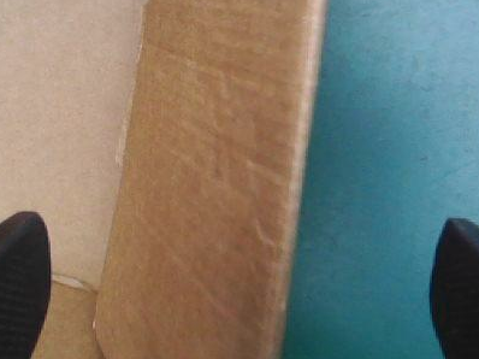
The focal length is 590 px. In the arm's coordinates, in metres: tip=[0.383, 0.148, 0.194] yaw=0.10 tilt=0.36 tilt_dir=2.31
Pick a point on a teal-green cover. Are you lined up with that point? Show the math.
Teal-green cover: pixel (471, 89)
Spot straight below the gripper: (298, 165)
Offset right in the image ≈ 0.060 m
Offset up in the image ≈ 0.030 m
Image right, in the arm's axes = (cos(yaw), sin(yaw)) = (cos(0.10), sin(0.10)) = (0.995, 0.100)
Image up, in the arm's axes = (-sin(yaw), cos(yaw)) = (-0.100, 0.995)
Move = offset right × image right + offset up × image up = 0.060 × (0.995, 0.100) + 0.030 × (-0.100, 0.995) = (0.057, 0.036) m
Target = tip + move = (0.383, 0.148) + (0.057, 0.036) = (0.440, 0.184) m
Length of the move = √(0.057² + 0.036²) = 0.067 m
Lined up (within 0.02 m)? 0.067 ≥ 0.02, so no
